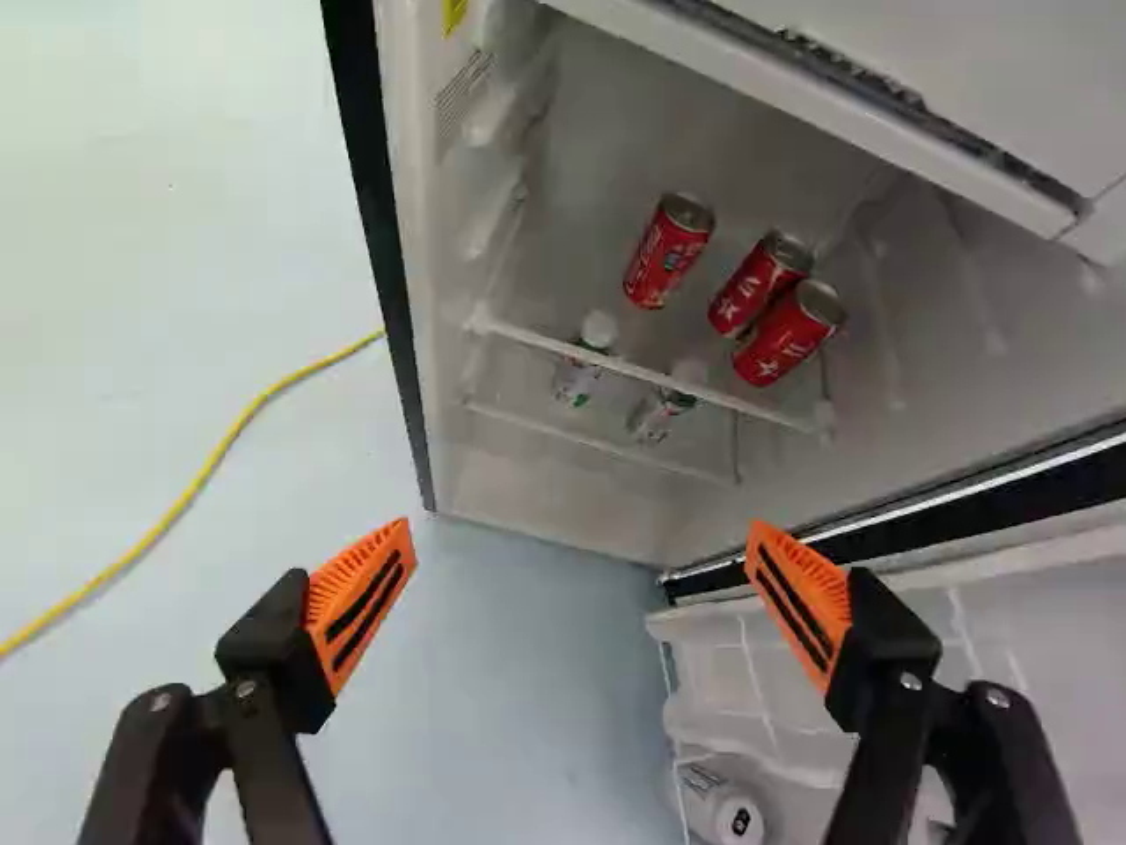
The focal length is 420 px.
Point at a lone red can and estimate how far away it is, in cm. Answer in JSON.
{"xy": [671, 250], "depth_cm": 39.2}
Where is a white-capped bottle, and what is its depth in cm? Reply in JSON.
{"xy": [577, 382], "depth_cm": 54.3}
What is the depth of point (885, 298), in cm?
42.9
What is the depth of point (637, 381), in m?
0.571
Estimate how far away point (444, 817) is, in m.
0.522
